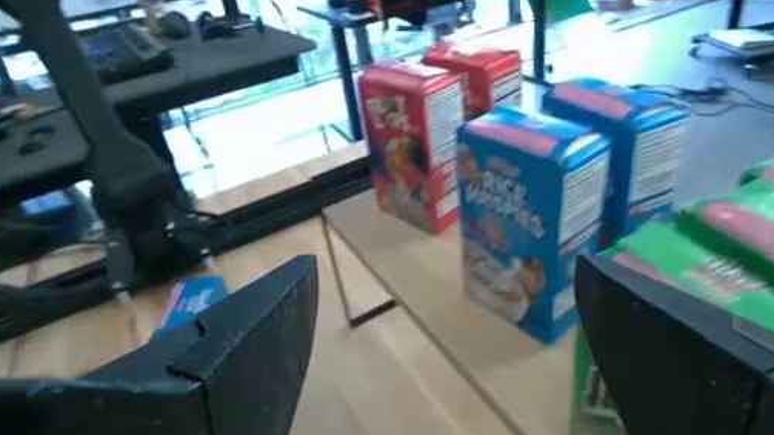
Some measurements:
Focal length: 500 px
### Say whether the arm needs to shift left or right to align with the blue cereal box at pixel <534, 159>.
For the blue cereal box at pixel <534, 159>, it's right.

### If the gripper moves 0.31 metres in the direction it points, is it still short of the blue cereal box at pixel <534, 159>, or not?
no

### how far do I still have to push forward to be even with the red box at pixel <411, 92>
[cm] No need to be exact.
25 centimetres more.

